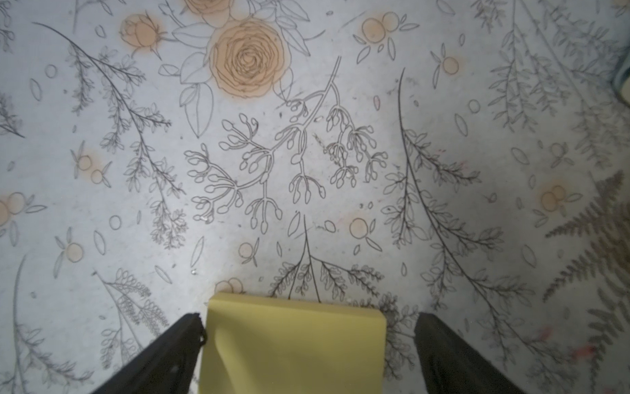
**Question:** Need depth of the floral mat near 303,168 from the camera. Give it in mm. Format: JSON
**Answer:** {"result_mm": 113}

**Question:** How much depth separates the spot at 261,384 from the spot at 323,4? Give it in mm. Format: JSON
**Answer:** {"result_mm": 23}

**Question:** What's the depth of the spot at 304,39 in this frame? Give it in mm. Format: JSON
**Answer:** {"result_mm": 117}

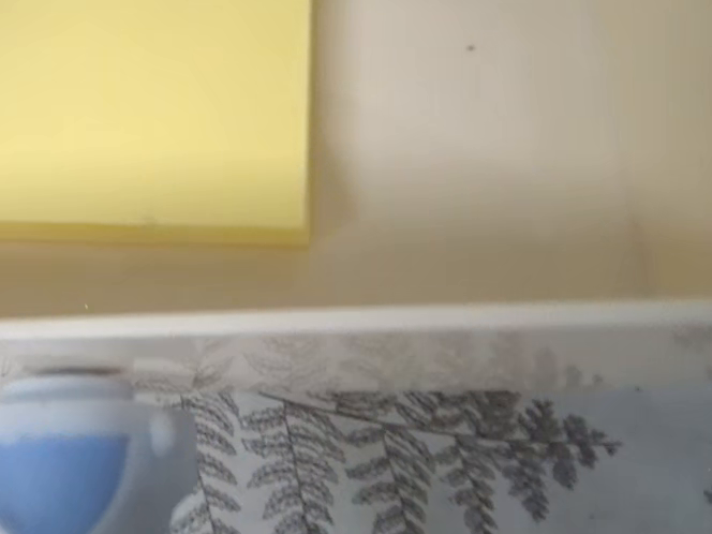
**Question:** Need depth of the spot at 129,25 from the camera. Give it in mm. Format: JSON
**Answer:** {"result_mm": 126}

**Question:** What's the depth of the spot at 87,234 in this frame? Give it in mm. Format: JSON
**Answer:** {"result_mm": 121}

